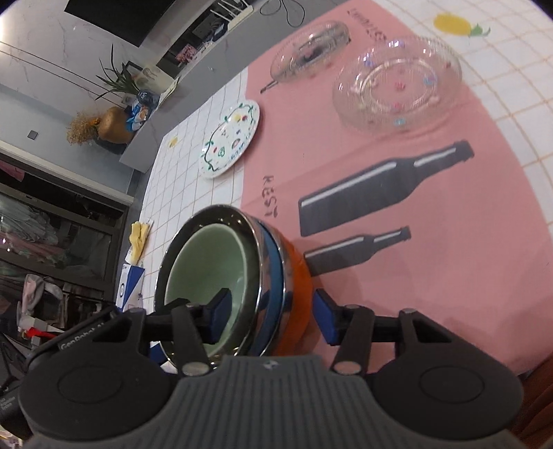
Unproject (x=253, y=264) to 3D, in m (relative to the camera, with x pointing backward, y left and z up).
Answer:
(-0.147, 0.011, -0.018)

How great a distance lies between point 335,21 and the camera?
0.32 m

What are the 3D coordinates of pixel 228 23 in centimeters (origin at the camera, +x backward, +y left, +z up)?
(-114.0, 26.1, 122.9)

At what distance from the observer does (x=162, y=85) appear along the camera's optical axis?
152.7cm

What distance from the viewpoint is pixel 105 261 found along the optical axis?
208.2 cm

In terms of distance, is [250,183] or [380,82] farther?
[250,183]

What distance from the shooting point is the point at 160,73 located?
1459mm

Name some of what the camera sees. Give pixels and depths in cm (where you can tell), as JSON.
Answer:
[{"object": "steel bowl", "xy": [221, 214], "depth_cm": 17.0}, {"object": "blue bowl", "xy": [275, 273]}]

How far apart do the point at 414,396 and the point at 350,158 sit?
0.22m

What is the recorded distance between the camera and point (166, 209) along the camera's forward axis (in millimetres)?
497

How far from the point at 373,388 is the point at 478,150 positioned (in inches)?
7.82

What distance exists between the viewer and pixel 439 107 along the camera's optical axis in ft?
0.59

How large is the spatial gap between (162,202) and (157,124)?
150.2cm

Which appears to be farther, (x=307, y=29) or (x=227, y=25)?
(x=227, y=25)

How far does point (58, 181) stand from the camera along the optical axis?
1.73 meters

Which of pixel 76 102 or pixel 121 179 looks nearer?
pixel 76 102

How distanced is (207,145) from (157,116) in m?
1.54

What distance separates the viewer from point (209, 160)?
41.4cm
